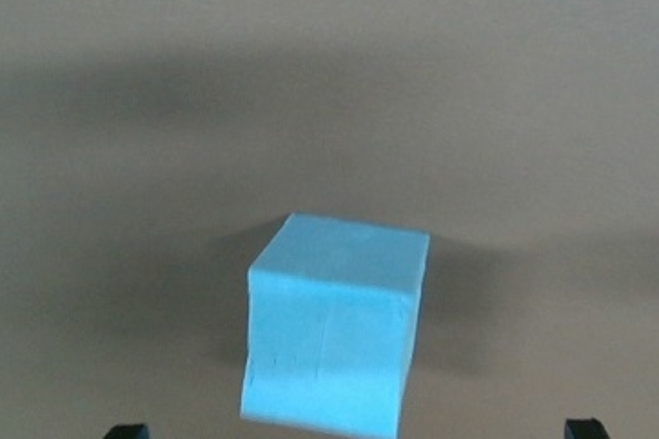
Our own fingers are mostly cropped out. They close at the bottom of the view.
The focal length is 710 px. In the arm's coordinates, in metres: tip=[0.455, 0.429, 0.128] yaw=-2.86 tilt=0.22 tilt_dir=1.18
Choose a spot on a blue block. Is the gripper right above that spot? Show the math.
Blue block: at (334, 327)
Going straight down, the gripper lands at: (396, 314)
Error right in the image ≈ -0.020 m
Error up in the image ≈ -0.005 m
Image right, in the arm's axes = (cos(yaw), sin(yaw)) = (cos(-2.86), sin(-2.86)) = (-0.961, -0.278)
Image up, in the arm's axes = (-sin(yaw), cos(yaw)) = (0.278, -0.961)
Move = error right × image right + error up × image up = -0.020 × (-0.961, -0.278) + (-0.005) × (0.278, -0.961) = (0.018, 0.010) m
New position = tip + move = (0.455, 0.429) + (0.018, 0.010) = (0.473, 0.439) m
Length of the move = √(0.018² + 0.010²) = 0.021 m
Lined up (within 0.02 m)? 0.021 ≥ 0.02, so no
